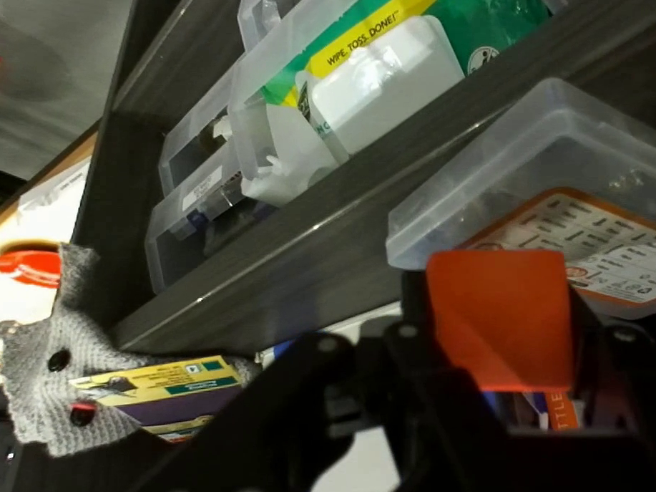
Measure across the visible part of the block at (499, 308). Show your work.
Physical span ≈ 3.8 cm
Edge pixels: (499, 250), (501, 391)
Span in the image = √((501 − 499)² + (391 − 250)²) = 141 px
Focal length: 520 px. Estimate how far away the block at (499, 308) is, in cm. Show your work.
Depth = focal length × physical span ÷ span in the image = 520 × 3.8 ÷ 141 = 14.0 cm
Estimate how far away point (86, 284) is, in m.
0.446
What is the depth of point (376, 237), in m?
0.251
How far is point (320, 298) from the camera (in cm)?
31.6
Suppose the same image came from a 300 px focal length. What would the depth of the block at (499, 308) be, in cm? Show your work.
Depth = focal length × physical span ÷ span in the image = 300 × 3.8 ÷ 141 = 8.1 cm
